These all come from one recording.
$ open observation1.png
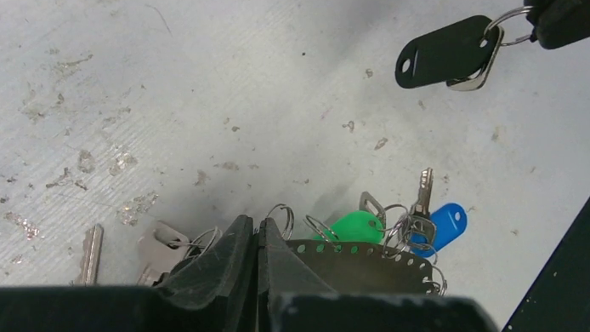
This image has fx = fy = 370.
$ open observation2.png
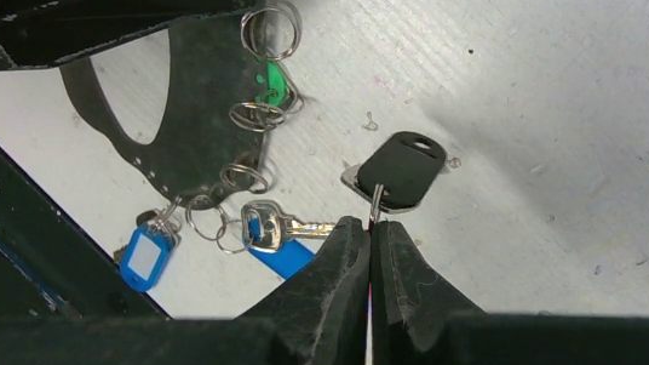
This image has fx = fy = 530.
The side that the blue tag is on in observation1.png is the right.
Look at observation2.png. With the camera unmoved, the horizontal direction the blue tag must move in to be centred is right.
